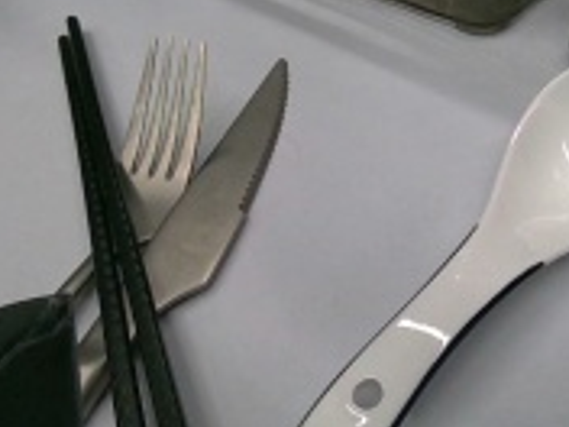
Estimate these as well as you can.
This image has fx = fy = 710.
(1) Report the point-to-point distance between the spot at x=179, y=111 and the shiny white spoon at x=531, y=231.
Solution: 104 mm
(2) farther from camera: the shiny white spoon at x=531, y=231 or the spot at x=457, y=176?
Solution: the spot at x=457, y=176
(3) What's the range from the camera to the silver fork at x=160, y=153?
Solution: 205 mm
